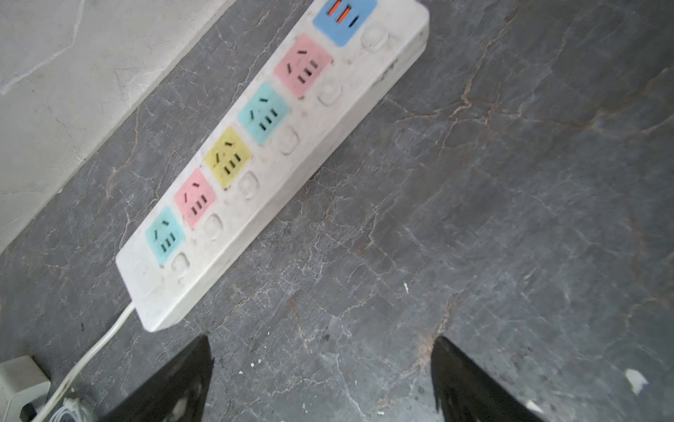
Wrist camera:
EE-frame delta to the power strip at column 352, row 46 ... 1.6 centimeters to the right / 10.9 centimeters up / 11.7 centimeters forward
